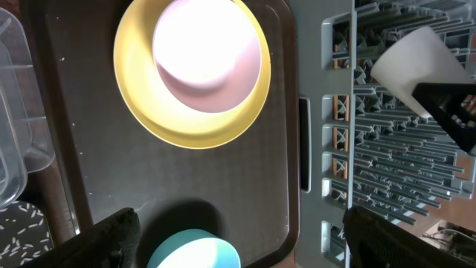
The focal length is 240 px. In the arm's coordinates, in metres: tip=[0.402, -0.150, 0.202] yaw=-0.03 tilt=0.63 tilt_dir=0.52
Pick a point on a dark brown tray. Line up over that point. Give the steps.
Dark brown tray: at (222, 190)
Going straight down, the gripper lands at: (141, 141)
Offset right in the picture ≈ 0.101 m
Offset up in the picture ≈ -0.076 m
Picture right, in the arm's axes = (cos(yaw), sin(yaw)) = (cos(-0.03), sin(-0.03)) = (1.000, -0.030)
Picture up, in the arm's axes = (-sin(yaw), cos(yaw)) = (0.030, 1.000)
Move = offset right · picture right + offset up · picture up = 0.101 · (1.000, -0.030) + (-0.076) · (0.030, 1.000) = (0.099, -0.079) m
Target = tip + move = (0.402, -0.150) + (0.099, -0.079) = (0.501, -0.229) m
Distance to move = √(0.099² + (-0.079)²) = 0.127 m
Lined up already (within 0.02 m)? 0.127 ≥ 0.02, so no
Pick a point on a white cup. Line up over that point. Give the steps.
White cup: at (419, 60)
Going straight down, the gripper lands at: (141, 141)
Offset right in the picture ≈ 0.275 m
Offset up in the picture ≈ 0.093 m
Picture right, in the arm's axes = (cos(yaw), sin(yaw)) = (cos(-0.03), sin(-0.03)) = (1.000, -0.030)
Picture up, in the arm's axes = (-sin(yaw), cos(yaw)) = (0.030, 1.000)
Move = offset right · picture right + offset up · picture up = 0.275 · (1.000, -0.030) + 0.093 · (0.030, 1.000) = (0.278, 0.085) m
Target = tip + move = (0.402, -0.150) + (0.278, 0.085) = (0.680, -0.065) m
Distance to move = √(0.278² + 0.085²) = 0.291 m
Lined up already (within 0.02 m)? 0.291 ≥ 0.02, so no
